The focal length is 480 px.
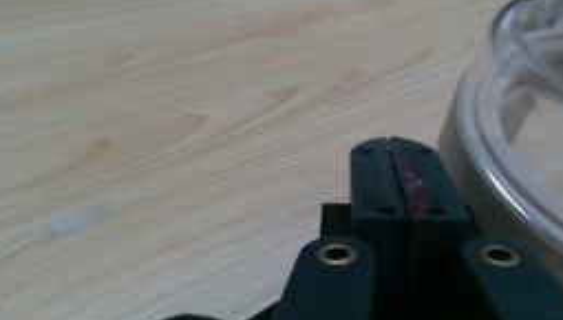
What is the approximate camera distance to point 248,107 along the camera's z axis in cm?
23.9

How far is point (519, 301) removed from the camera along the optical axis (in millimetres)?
59

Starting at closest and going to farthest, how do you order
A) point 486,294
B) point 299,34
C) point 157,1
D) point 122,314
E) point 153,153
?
point 486,294 → point 122,314 → point 153,153 → point 299,34 → point 157,1

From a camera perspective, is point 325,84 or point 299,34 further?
point 299,34

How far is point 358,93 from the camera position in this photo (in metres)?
0.244

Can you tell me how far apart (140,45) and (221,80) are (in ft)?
0.186

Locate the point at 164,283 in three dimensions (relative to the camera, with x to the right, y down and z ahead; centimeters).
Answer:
(-4.0, 4.3, 17.6)

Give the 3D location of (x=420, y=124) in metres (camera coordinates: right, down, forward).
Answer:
(0.068, -0.017, 0.228)

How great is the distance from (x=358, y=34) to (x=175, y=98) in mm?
113

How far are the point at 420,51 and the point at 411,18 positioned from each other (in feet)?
0.120

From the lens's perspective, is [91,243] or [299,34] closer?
[91,243]

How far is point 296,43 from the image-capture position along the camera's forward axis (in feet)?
0.905

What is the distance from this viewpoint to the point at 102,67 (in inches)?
10.35

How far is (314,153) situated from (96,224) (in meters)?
0.093

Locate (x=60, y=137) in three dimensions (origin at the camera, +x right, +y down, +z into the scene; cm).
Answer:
(-9.7, -1.0, 22.8)

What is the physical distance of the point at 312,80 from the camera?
0.252m

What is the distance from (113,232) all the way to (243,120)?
77 mm

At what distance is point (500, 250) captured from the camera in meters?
0.070

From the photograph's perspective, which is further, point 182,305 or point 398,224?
point 182,305

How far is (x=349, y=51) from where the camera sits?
0.885 ft

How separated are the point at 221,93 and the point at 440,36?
0.136 m

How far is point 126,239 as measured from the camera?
189 mm

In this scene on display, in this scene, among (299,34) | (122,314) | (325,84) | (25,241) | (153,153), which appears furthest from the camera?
(299,34)
